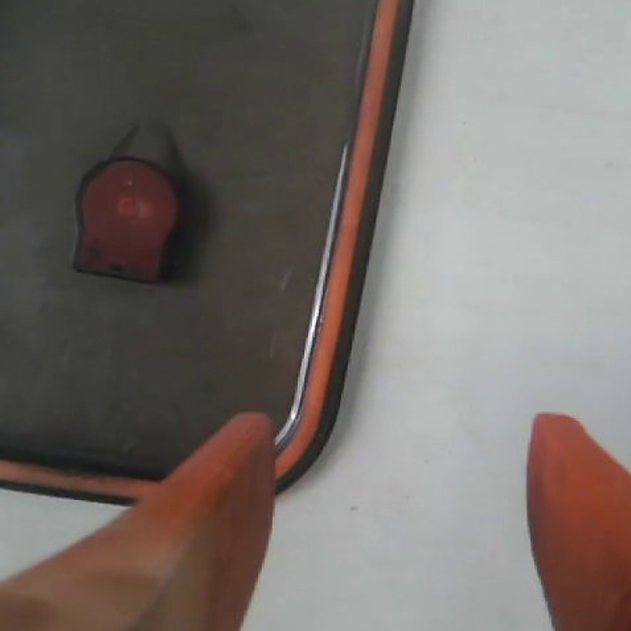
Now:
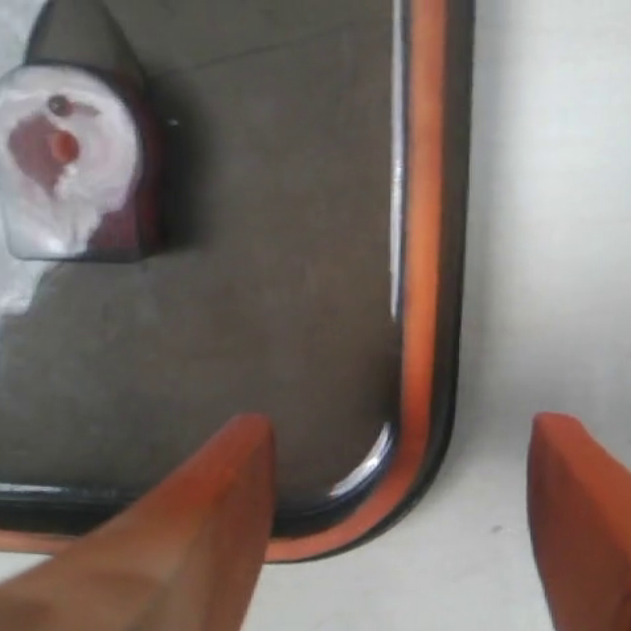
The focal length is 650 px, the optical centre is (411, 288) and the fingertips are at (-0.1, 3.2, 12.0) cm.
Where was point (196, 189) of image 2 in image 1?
[198, 247]
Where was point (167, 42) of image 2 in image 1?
[203, 162]
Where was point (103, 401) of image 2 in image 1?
[98, 379]
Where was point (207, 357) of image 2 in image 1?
[180, 356]
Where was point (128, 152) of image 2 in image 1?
[168, 216]
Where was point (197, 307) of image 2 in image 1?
[181, 321]
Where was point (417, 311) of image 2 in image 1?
[326, 333]
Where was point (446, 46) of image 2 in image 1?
[367, 186]
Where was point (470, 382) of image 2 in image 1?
[351, 389]
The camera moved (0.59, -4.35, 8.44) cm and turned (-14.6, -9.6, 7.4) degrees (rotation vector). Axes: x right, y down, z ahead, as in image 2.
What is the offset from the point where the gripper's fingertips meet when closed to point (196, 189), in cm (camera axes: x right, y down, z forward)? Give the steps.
In image 1: (198, 247)
Lens distortion: small
With the camera's turn undone = (198, 247) rotated by (14.6, 9.6, -7.4) degrees = (293, 101)
Parallax in x = 293 − 196 = 97 px
Pixels from centre = 293 − 411 = -118 px
Depth = (focal length × move right − pixels from centre × move ahead) ÷ parallax = (650 × 0.59 − (-118) × 8.44) ÷ 97 = (383.5 − (-995.92)) ÷ 97 = 1379.42 ÷ 97 = 14.2 cm
Right of the camera = (x − centre x) × depth ÷ focal length = (196 − 411) × 14.2 ÷ 650 = -4.7 cm
Down from the camera = (y − centre y) × depth ÷ focal length = (189 − 288) × 14.2 ÷ 650 = -2.2 cm
From the fingertips = (right, down, depth) − fingertips = (-4.7, -2.2, 14.2) − (-0.1, 3.2, 12.0) = (-4.6, -5.4, 2.2) cm
Between the fingers? no
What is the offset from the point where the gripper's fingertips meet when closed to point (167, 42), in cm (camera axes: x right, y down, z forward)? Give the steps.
In image 1: (203, 162)
Lens distortion: small
With the camera's turn undone = (203, 162) rotated by (14.6, 9.6, -7.4) degrees = (281, 10)
Parallax in x = 281 − 167 = 114 px
Pixels from centre = 281 − 411 = -130 px
Depth = (focal length × move right − pixels from centre × move ahead) ÷ parallax = (650 × 0.59 − (-130) × 8.44) ÷ 114 = (383.5 − (-1097.2)) ÷ 114 = 1480.7 ÷ 114 = 13.0 cm
Right of the camera = (x − centre x) × depth ÷ focal length = (167 − 411) × 13.0 ÷ 650 = -4.9 cm
Down from the camera = (y − centre y) × depth ÷ focal length = (42 − 288) × 13.0 ÷ 650 = -4.9 cm
From the fingertips = (right, down, depth) − fingertips = (-4.9, -4.9, 13.0) − (-0.1, 3.2, 12.0) = (-4.8, -8.1, 1.0) cm
Between the fingers? no
